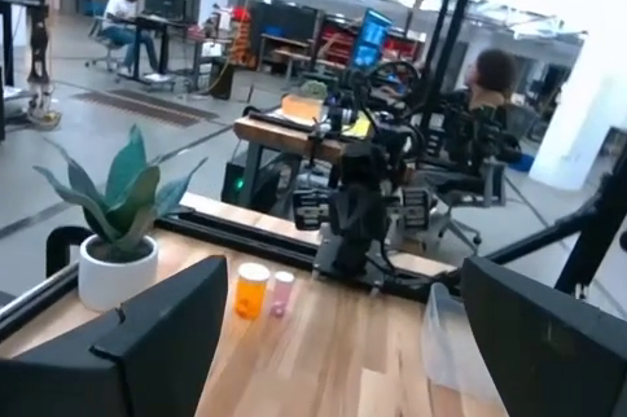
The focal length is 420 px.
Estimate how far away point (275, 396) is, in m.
0.494
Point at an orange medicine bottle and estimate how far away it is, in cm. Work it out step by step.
Position in the image: (253, 272)
Endpoints: (248, 319), (255, 264)
Apparent size = √((255 − 248)² + (319 − 264)²) = 55 px
Real size ≈ 8.2 cm
Distance = focal length × real size ÷ apparent size = 420 × 8.2 ÷ 55 = 62.6 cm
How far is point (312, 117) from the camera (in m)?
2.114
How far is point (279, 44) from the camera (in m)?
4.933
